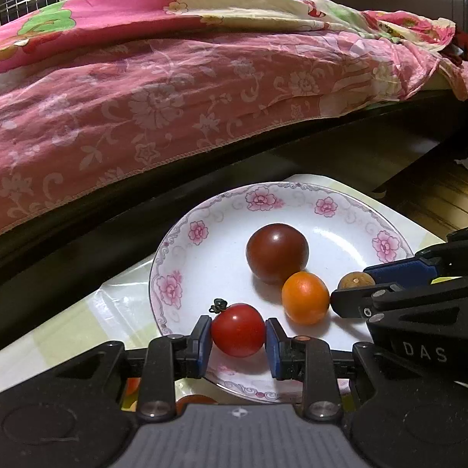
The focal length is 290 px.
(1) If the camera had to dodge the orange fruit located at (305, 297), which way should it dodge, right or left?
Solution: Left.
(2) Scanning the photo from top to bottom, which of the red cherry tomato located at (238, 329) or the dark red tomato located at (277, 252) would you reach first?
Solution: The dark red tomato.
